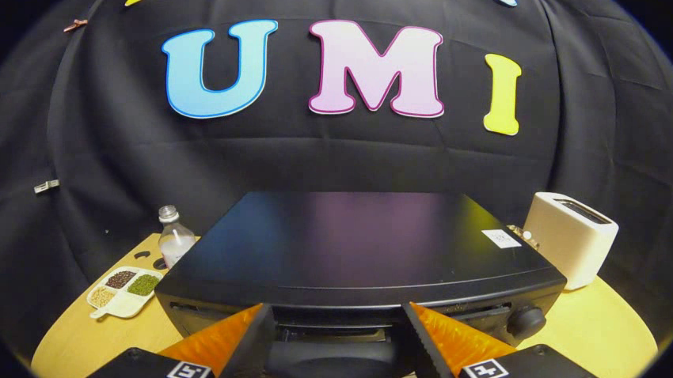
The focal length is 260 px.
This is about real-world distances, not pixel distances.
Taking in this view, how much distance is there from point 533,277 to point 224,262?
24.3 centimetres

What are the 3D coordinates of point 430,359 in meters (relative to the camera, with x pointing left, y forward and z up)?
(-0.038, 0.077, -0.077)

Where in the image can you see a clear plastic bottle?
[173,237]

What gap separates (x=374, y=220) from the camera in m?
0.254

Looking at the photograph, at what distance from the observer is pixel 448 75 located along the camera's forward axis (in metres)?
0.612

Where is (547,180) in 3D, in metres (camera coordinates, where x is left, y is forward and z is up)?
(-0.802, 0.746, 0.057)

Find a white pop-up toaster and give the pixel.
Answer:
(572,237)

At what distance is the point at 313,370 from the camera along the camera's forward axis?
0.107 meters

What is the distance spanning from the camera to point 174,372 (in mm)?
52

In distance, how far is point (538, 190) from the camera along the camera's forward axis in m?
0.751

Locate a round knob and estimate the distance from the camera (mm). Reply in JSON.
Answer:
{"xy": [525, 321], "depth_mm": 140}

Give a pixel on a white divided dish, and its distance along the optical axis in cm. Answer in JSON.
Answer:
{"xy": [124, 291], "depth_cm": 32.6}

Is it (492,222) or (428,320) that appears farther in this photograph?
(492,222)

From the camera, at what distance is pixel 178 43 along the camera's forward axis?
0.497 meters

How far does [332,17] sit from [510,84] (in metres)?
0.586

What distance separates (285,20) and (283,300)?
27.97 inches

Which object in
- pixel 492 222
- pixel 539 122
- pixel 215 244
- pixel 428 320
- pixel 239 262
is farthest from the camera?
pixel 539 122

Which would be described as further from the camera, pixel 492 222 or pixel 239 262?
pixel 492 222

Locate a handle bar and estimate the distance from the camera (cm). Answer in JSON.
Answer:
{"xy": [332, 361], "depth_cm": 10.8}

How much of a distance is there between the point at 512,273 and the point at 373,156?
530 millimetres

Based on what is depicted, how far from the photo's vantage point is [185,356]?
71 millimetres

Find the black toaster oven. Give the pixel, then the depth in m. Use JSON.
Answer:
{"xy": [352, 245], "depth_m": 0.207}

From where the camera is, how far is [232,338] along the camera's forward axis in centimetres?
9.4
